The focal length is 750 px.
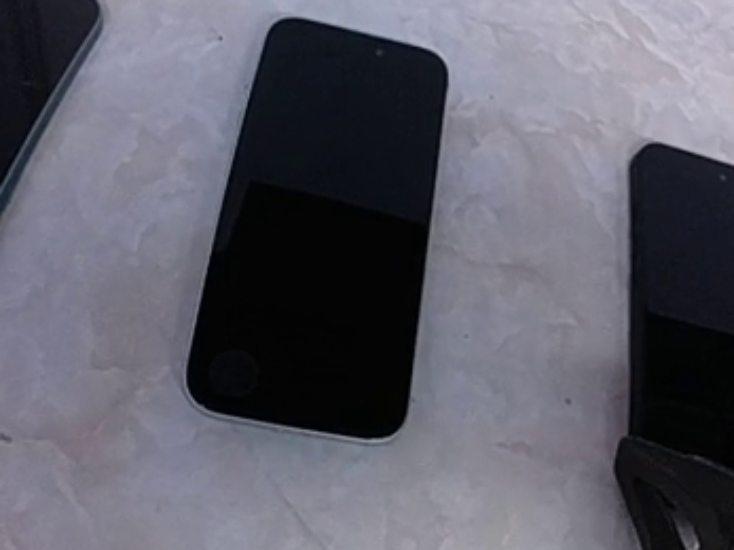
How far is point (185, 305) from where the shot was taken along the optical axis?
23.3cm

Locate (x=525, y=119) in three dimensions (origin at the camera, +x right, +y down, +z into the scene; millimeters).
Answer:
(62, -62, 287)

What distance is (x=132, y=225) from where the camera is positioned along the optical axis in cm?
23.7

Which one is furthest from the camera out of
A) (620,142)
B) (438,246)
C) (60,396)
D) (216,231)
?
(620,142)

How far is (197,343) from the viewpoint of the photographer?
0.222 m

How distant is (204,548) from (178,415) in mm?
41

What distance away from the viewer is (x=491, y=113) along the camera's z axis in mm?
284

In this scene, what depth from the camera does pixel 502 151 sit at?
27.9cm

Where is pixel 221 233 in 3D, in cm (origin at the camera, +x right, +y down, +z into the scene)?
(-4.6, -1.3, 23.4)

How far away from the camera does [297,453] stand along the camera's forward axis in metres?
0.226

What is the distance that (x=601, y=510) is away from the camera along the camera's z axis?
241mm

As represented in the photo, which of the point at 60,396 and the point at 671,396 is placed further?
the point at 671,396

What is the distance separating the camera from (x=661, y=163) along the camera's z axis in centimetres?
28.5

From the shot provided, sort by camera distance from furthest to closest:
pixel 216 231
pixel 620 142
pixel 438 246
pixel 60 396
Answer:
1. pixel 620 142
2. pixel 438 246
3. pixel 216 231
4. pixel 60 396

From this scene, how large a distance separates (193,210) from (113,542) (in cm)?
10.9

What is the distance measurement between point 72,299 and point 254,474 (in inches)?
3.10

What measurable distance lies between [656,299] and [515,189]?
0.068m

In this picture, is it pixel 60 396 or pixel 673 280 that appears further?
pixel 673 280

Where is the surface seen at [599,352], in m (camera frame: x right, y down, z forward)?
(0.084, 0.028, 0.260)

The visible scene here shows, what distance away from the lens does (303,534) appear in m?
0.218

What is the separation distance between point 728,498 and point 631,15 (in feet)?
0.771

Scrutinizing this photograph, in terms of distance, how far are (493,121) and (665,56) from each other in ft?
0.347

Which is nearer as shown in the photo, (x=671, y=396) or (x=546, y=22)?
(x=671, y=396)
